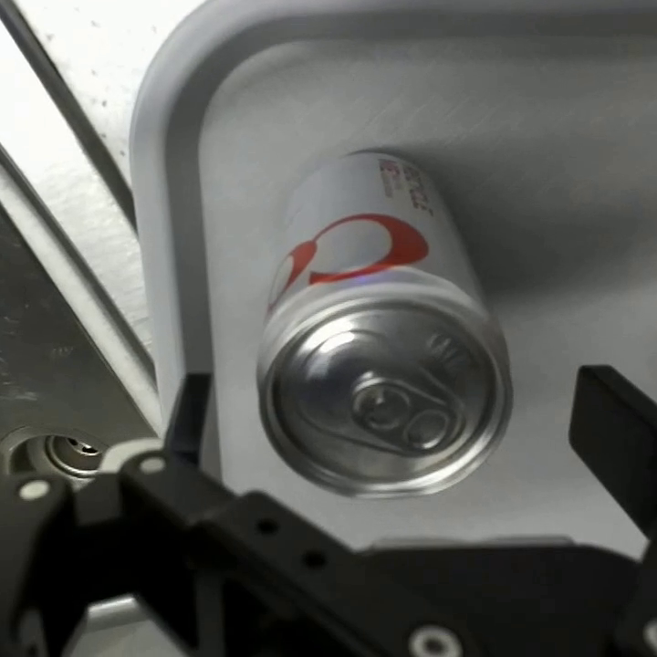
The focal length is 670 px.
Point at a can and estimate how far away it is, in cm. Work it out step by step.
Pixel: (382, 352)
Edge pixels: (264, 335), (490, 314)
Apparent span = sqrt((490 - 264)**2 + (335 - 314)**2) = 227 px
Physical span ~ 4.8 cm
Depth = focal length * physical span / apparent span = 670 * 4.8 / 227 = 14.2 cm
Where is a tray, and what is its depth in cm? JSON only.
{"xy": [601, 119], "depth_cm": 21.0}
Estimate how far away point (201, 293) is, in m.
0.250
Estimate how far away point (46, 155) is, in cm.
23.6
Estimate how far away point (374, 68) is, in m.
0.208
